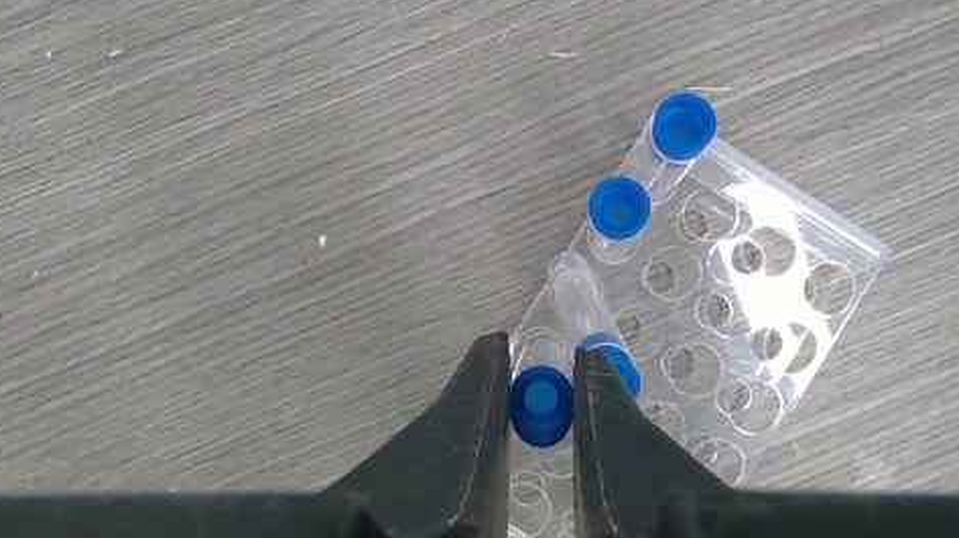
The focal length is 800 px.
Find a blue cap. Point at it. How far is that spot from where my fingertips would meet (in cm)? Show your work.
Where the fingertips would meet: pixel (542, 373), depth: about 14.9 cm
Blue cap: pixel (683, 130), depth: about 16.8 cm
Forward = object depth - fingertip depth = 16.8 - 14.9 = 1.9 cm
Right of the fingertips: about 2.9 cm
Down from the fingertips: about -4.9 cm
Distance = sqrt(forward^2 + right^2 + down^2) = sqrt(1.9^2 + 2.9^2 + (-4.9)^2) = 6.0 cm
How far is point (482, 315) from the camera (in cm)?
24.8
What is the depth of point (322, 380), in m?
0.248
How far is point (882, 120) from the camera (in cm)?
24.9
